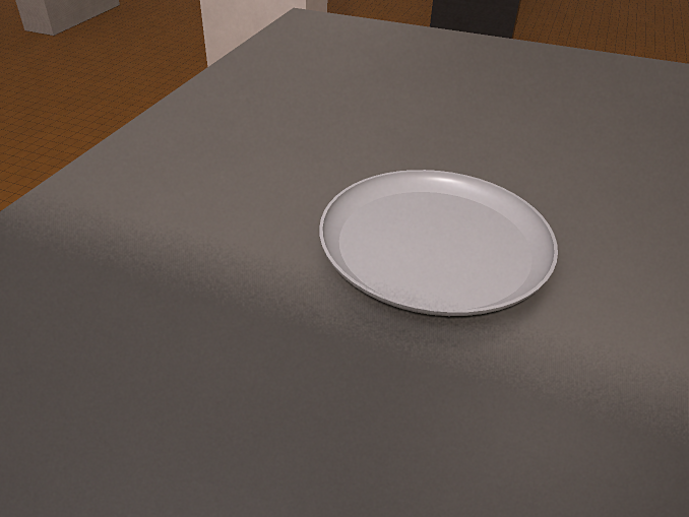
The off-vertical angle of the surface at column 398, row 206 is 90°.
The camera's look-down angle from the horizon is 39°.
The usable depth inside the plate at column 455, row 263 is 12 millimetres.
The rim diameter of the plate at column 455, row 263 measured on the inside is 165 millimetres.
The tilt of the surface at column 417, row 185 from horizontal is 34°.
